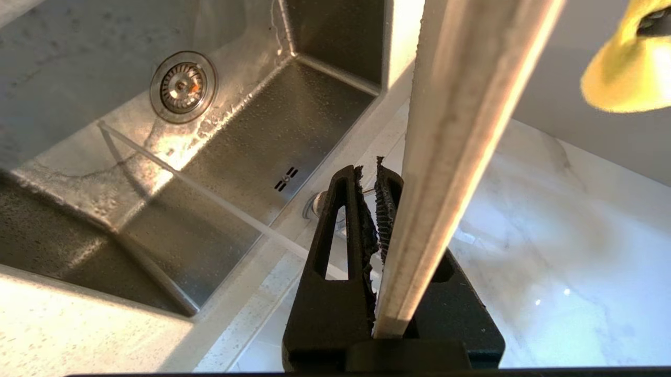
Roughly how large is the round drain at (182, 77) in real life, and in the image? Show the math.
Physical span ~ 11.0 cm
Edge pixels: (182, 52), (182, 122)
Apparent span = 122 - 52 = 70 px
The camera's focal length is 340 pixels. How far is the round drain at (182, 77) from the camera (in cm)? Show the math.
Distance from the camera = focal length * physical span / apparent span = 340 * 11.0 / 70 = 53.4 cm
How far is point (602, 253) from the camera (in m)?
0.567
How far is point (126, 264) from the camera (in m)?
0.501
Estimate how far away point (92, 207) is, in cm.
48.2
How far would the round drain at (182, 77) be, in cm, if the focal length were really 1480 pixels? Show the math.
Distance from the camera = focal length * physical span / apparent span = 1480 * 11.0 / 70 = 232.6 cm
